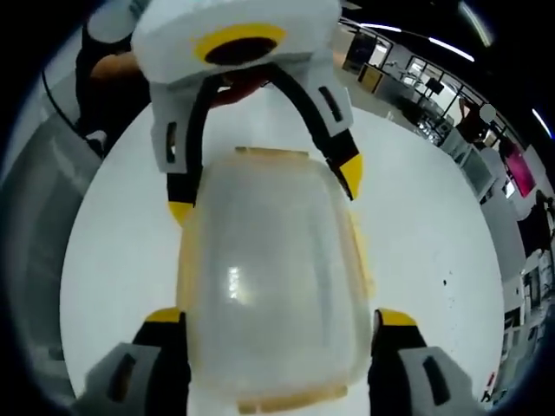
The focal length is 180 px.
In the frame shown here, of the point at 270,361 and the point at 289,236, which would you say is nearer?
the point at 270,361

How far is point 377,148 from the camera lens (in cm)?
32.3

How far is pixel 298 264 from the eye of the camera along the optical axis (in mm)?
151

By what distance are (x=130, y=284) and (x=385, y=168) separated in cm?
42.1

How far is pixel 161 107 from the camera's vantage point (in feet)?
0.24

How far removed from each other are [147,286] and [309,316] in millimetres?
154

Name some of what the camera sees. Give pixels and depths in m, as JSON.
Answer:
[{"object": "container", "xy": [269, 277], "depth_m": 0.142}]

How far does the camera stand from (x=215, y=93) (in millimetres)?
88

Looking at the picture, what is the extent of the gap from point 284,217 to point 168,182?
0.344 feet

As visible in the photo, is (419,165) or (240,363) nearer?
(240,363)

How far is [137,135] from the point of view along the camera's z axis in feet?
0.78

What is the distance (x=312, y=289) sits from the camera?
142 mm

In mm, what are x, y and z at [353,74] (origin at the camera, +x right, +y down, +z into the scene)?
(2238, -4437, 3746)

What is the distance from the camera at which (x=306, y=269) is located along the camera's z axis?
0.491ft

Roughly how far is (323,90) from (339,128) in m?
0.03

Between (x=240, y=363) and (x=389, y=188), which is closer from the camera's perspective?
(x=240, y=363)

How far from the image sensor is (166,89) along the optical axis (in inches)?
2.61

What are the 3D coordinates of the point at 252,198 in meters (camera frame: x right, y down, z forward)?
(-0.024, -0.023, 0.171)
